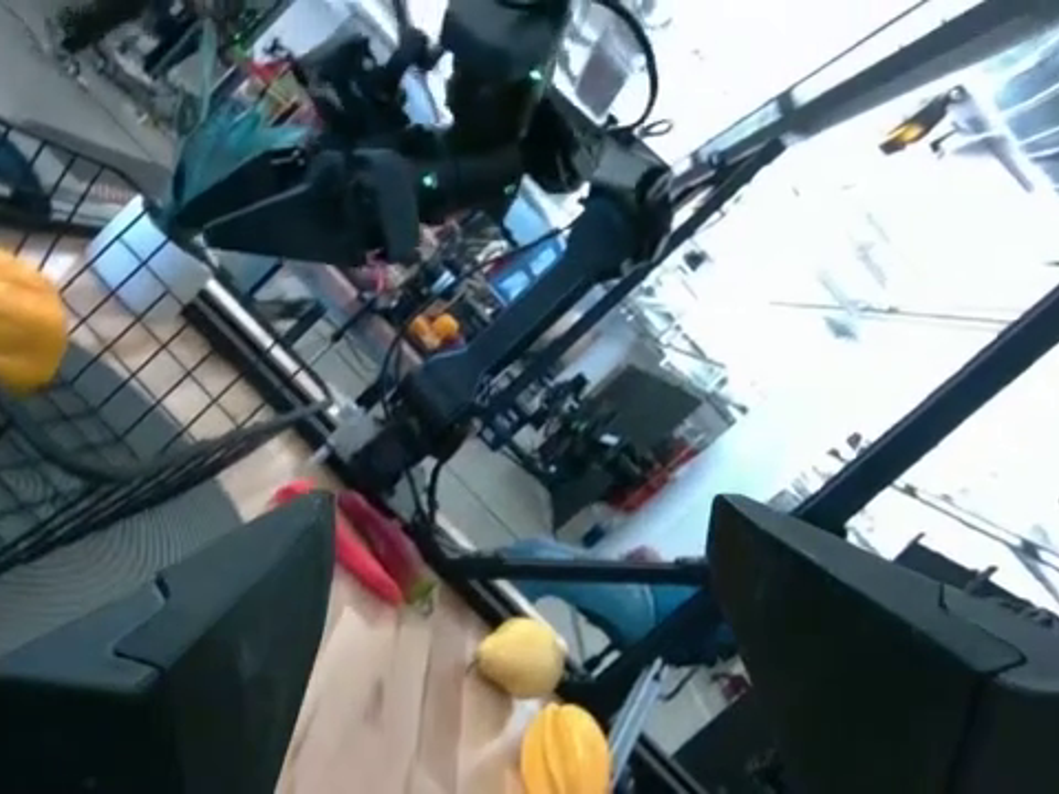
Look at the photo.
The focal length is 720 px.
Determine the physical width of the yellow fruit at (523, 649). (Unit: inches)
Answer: 3.1
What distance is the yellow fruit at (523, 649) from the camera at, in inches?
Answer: 25.9
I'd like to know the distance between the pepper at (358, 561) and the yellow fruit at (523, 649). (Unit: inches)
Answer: 7.0
